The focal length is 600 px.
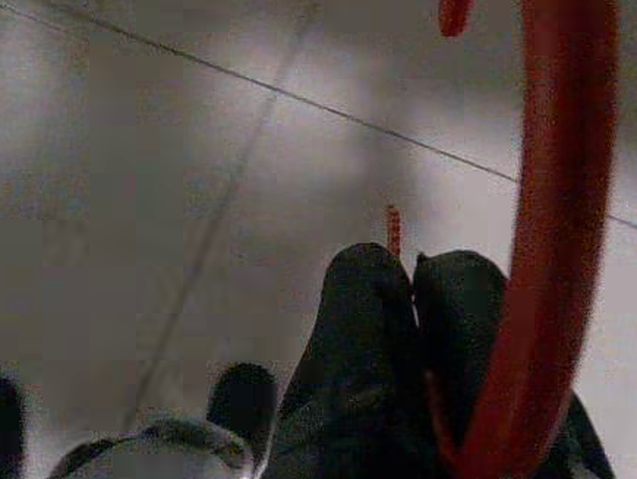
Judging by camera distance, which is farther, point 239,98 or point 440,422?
point 239,98

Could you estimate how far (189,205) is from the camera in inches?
25.85

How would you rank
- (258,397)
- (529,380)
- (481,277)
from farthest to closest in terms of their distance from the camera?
(258,397) → (481,277) → (529,380)

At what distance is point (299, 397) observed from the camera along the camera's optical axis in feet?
0.211

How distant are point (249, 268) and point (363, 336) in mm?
578

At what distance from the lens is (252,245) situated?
25.30 inches

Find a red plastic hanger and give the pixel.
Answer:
[541, 170]

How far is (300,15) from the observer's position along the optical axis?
68.9cm

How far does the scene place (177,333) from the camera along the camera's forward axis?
0.631 metres

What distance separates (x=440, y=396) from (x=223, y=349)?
57.9cm

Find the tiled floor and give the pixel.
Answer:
[122, 112]

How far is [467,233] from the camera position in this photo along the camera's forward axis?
2.076ft

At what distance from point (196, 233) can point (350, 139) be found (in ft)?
0.639

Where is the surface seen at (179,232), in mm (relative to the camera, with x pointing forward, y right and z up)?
(652, -148, 8)

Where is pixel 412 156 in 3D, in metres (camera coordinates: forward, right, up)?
(0.647, 0.104, 0.092)

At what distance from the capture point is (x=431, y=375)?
6.7 cm

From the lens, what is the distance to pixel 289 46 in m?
0.683

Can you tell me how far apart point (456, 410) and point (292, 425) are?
1.7cm
